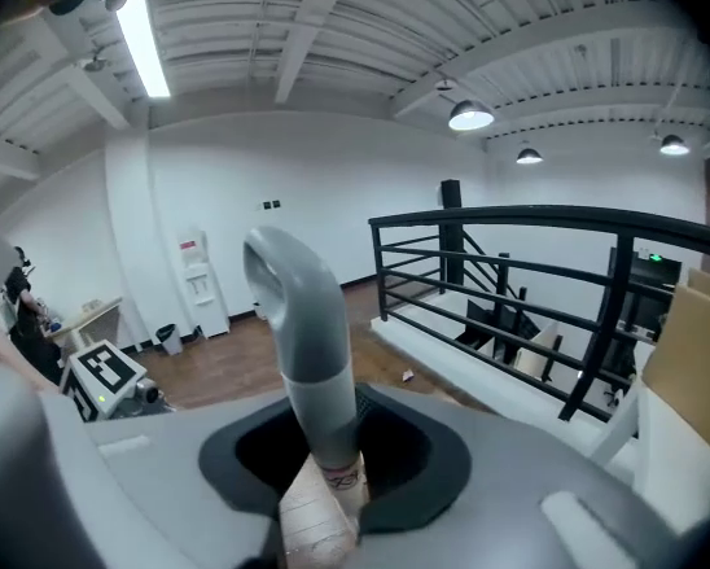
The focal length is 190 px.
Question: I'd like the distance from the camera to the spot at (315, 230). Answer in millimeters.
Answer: 2587mm.

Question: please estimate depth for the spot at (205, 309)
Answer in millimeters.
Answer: 1867mm.

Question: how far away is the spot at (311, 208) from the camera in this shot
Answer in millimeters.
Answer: 2483mm.

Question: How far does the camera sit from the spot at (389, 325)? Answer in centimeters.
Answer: 165.3cm.

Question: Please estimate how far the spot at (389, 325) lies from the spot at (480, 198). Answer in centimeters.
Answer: 476.8cm.

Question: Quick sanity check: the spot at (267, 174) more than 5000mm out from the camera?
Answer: No.

